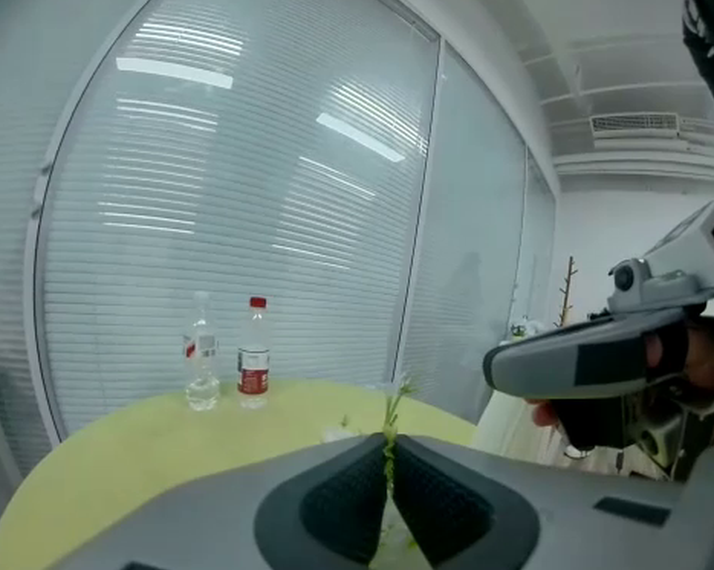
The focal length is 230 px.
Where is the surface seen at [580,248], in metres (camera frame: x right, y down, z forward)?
(2.472, -0.521, 1.924)

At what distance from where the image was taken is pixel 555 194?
6.576ft

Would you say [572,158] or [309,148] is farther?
[572,158]

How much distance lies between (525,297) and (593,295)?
116.9 cm

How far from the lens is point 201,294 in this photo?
0.40 m

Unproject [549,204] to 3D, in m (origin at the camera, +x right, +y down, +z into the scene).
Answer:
(1.961, -0.932, 1.910)

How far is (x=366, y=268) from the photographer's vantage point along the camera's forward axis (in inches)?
30.73

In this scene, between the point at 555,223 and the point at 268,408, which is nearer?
the point at 268,408

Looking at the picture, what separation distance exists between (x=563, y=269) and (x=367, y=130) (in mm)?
2641

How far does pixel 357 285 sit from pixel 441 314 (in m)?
0.47

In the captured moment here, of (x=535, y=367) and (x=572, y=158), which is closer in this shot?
(x=535, y=367)

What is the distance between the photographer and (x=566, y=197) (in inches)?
82.62

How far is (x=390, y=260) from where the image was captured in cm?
83.2

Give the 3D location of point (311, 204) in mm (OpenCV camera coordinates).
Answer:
(-134, -235, 666)

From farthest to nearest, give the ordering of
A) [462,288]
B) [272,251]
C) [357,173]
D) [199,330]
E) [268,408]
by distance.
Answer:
[462,288] → [357,173] → [272,251] → [268,408] → [199,330]

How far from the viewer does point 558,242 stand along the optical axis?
2109mm

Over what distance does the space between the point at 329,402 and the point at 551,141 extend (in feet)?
10.85

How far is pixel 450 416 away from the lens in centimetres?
48.1

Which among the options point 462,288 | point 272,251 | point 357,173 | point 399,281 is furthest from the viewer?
point 462,288

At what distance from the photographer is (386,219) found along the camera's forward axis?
0.81 metres

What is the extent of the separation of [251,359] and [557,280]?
117.13 inches

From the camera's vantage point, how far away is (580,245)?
1.93m

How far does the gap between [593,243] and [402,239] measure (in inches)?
103.78
